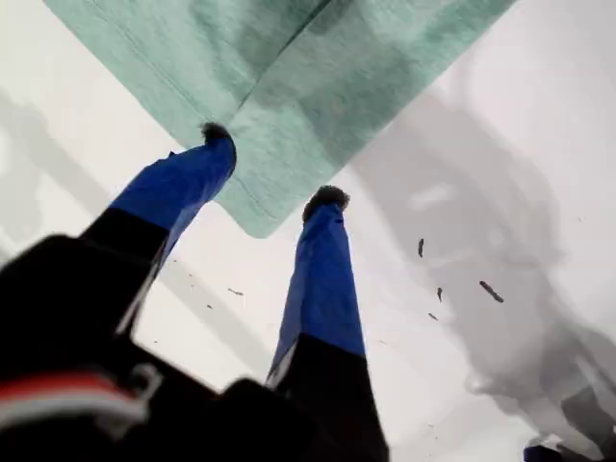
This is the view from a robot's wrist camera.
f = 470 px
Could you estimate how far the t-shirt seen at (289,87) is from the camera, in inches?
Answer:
about 7.9 inches
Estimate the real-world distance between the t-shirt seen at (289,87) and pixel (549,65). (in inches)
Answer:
about 3.9 inches
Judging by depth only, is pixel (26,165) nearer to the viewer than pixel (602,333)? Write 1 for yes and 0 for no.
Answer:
0
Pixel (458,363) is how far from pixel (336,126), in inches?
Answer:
about 6.0 inches
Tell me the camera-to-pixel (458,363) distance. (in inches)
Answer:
about 10.4 inches
